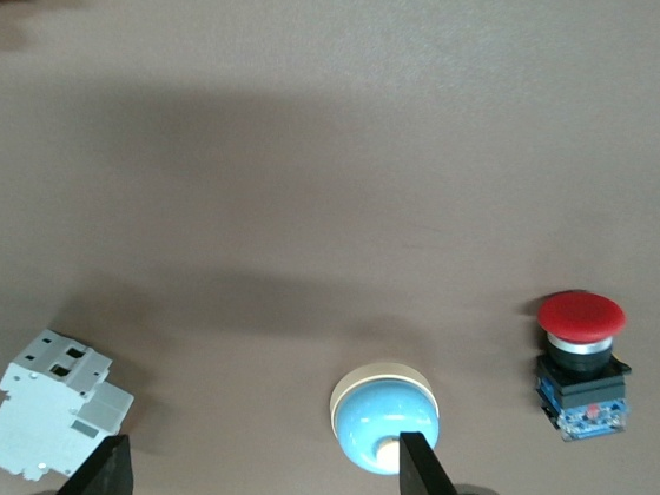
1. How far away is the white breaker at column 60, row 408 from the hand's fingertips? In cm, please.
14.1 cm
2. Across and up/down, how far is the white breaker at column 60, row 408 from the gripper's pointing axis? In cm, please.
left 11.5 cm and down 2.1 cm
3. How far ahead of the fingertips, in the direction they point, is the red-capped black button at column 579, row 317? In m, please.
0.064 m
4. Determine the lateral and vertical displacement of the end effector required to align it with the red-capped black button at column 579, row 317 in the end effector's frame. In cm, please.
right 15.3 cm and up 3.1 cm
